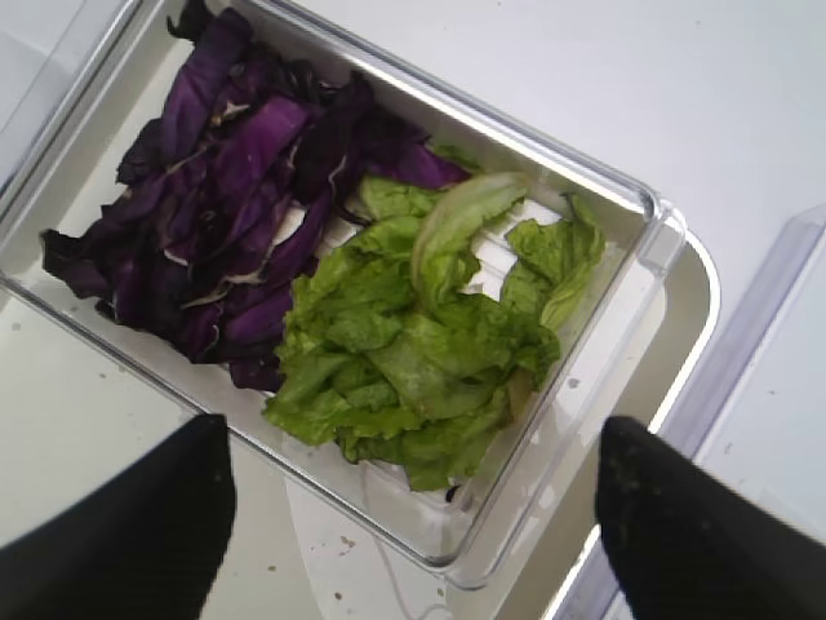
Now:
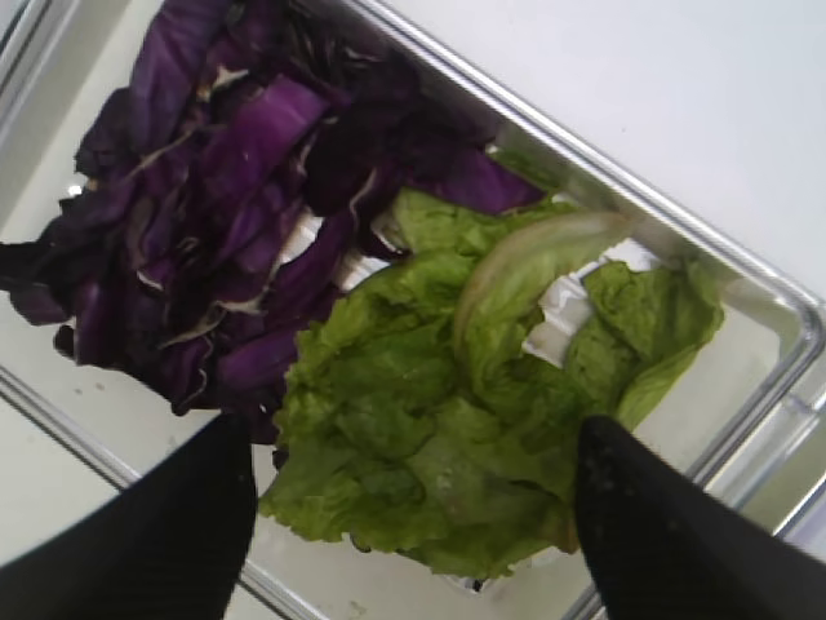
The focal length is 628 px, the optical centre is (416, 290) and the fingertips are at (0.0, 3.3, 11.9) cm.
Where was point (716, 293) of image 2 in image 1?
[596, 221]
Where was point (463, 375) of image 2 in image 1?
[421, 298]
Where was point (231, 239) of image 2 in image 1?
[237, 226]
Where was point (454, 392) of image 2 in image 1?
[415, 311]
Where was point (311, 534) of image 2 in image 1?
[309, 440]
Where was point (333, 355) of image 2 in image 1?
[321, 298]
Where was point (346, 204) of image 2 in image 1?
[326, 179]
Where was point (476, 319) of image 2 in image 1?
[427, 256]
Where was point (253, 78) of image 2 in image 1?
[252, 110]
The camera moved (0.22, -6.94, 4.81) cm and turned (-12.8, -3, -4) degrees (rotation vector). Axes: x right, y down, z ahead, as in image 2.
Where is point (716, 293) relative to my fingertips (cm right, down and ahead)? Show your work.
In image 1: (596, 221)
Lens distortion: small
Without the rotation = (596, 221) rotated by (12.8, 3, 4) degrees = (652, 86)
Parallax in y = 86 - 293 = -207 px
Pixels from centre = 86 - 290 = -204 px
Depth = (focal length * move down - pixels from centre * move ahead) / parallax = (628 * (-6.94) - (-204) * 4.81) / (-207) = (-4358.32 - (-981.24)) / (-207) = -3377.08 / (-207) = 16.3 cm
Right of the camera = (x - centre x) * depth / focal length = (716 - 416) * 16.3 / 628 = 7.8 cm
Down from the camera = (y - centre y) * depth / focal length = (293 - 290) * 16.3 / 628 = 0.1 cm
Offset = (right, down, depth) - fingertips = (7.8, 0.1, 16.3) - (0.0, 3.3, 11.9) = (7.8, -3.2, 4.4) cm
Is that point where the fingertips would close? no
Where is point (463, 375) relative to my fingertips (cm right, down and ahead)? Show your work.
In image 1: (421, 298)
Lens distortion: small
Without the rotation = (421, 298) rotated by (12.8, 3, 4) degrees = (459, 157)
Parallax in y = 157 - 375 = -218 px
Pixels from centre = 157 - 290 = -133 px
Depth = (focal length * move down - pixels from centre * move ahead) / parallax = (628 * (-6.94) - (-133) * 4.81) / (-218) = (-4358.32 - (-639.73)) / (-218) = -3718.59 / (-218) = 17.1 cm
Right of the camera = (x - centre x) * depth / focal length = (463 - 416) * 17.1 / 628 = 1.3 cm
Down from the camera = (y - centre y) * depth / focal length = (375 - 290) * 17.1 / 628 = 2.3 cm
Offset = (right, down, depth) - fingertips = (1.3, 2.3, 17.1) - (0.0, 3.3, 11.9) = (1.3, -1.0, 5.2) cm
Is that point where the fingertips would close? no
